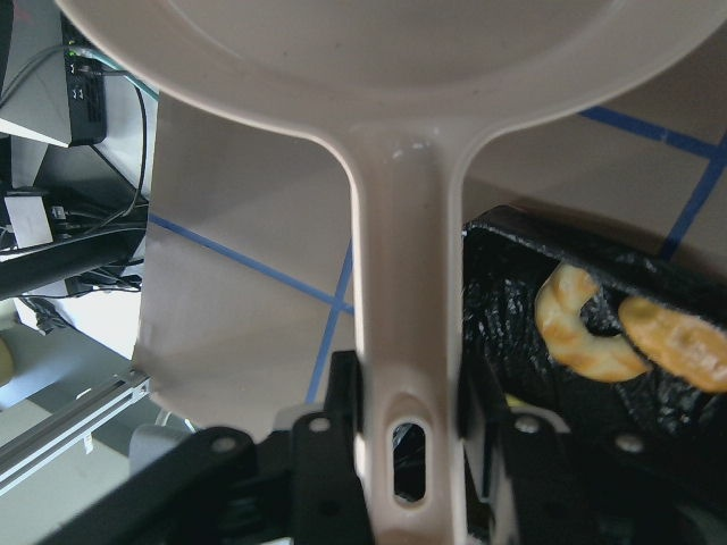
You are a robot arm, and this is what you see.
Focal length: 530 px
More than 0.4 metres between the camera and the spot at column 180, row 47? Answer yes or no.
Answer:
No.
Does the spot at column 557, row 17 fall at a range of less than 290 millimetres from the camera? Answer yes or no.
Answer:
Yes.
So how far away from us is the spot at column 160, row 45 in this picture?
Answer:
The camera is 15.0 centimetres from the spot at column 160, row 45.
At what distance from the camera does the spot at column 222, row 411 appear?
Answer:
Roughly 62.3 centimetres.
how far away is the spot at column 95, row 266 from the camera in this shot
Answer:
Estimated at 64.8 centimetres.
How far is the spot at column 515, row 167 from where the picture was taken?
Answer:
41.5 centimetres.
